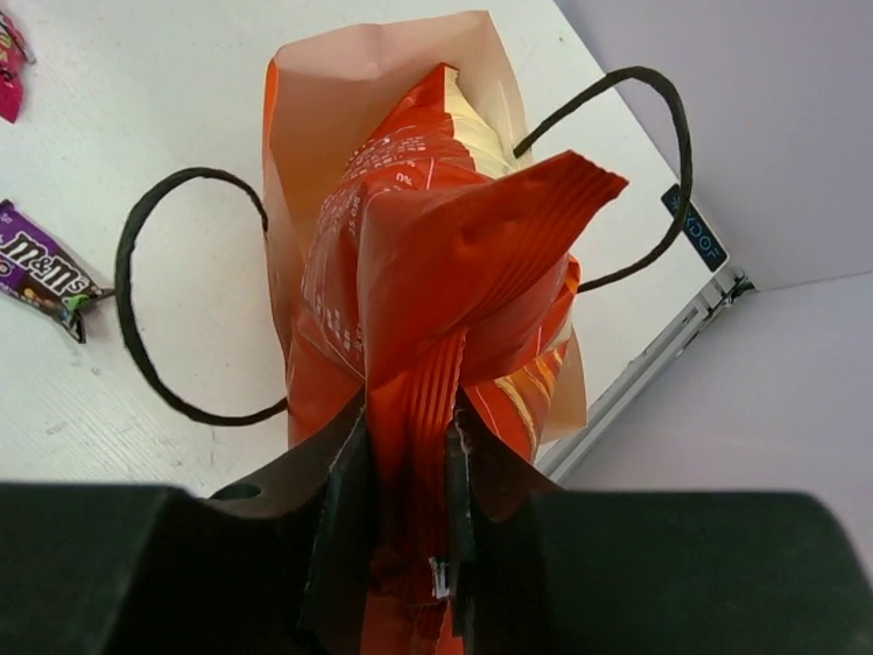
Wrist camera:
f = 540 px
For the fingers to line up with the packet near [41, 276], the hand should shift 29.6 centimetres to the left.
The gap from the gripper tips to the chip bag near [426, 276] is around 4.6 centimetres.
